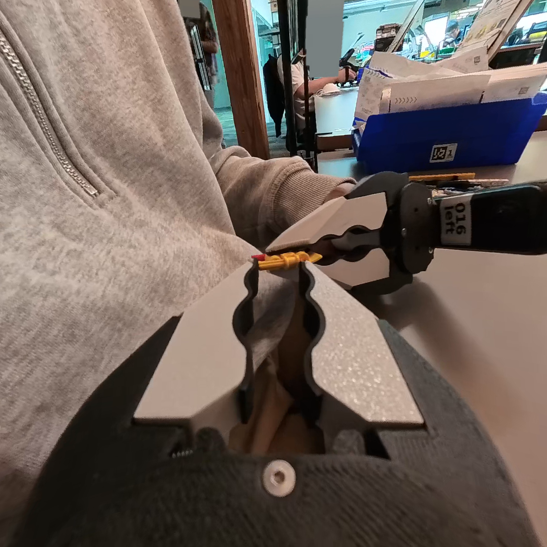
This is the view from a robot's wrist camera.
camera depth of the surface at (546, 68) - 41.1 centimetres
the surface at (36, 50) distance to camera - 14.4 centimetres
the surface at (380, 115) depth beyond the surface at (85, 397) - 36.1 centimetres
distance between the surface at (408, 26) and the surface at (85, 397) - 257.2 centimetres
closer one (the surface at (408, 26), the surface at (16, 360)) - The surface at (16, 360)
